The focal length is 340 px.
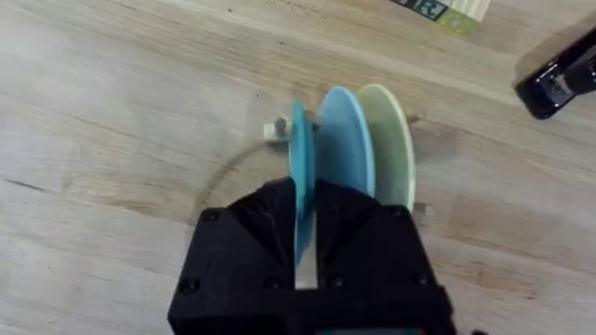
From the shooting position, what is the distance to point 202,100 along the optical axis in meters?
0.299

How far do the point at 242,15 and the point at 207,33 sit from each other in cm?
3.6

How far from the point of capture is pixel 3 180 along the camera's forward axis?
0.285 m

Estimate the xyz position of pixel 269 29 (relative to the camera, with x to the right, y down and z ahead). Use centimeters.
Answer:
(-2.9, -12.0, 30.5)

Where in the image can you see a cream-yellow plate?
(391,148)

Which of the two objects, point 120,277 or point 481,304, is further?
point 481,304

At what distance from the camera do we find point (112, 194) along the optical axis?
0.291 metres

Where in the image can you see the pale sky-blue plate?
(345, 144)

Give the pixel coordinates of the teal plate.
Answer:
(300, 167)

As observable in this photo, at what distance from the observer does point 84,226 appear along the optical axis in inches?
11.35

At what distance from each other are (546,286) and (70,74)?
468mm

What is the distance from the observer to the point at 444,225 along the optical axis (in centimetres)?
31.2

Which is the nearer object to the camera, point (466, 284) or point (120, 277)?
point (120, 277)

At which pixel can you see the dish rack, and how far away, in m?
[275,127], 0.288 m

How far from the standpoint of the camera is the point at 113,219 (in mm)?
290

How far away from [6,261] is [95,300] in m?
0.078

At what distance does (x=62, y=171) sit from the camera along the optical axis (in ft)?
0.946

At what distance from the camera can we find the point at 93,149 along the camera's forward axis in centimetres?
29.1

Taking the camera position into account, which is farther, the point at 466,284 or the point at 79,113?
the point at 466,284

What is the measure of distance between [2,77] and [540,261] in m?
0.505

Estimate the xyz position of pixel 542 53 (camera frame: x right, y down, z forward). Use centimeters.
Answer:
(22.9, -10.4, 32.4)
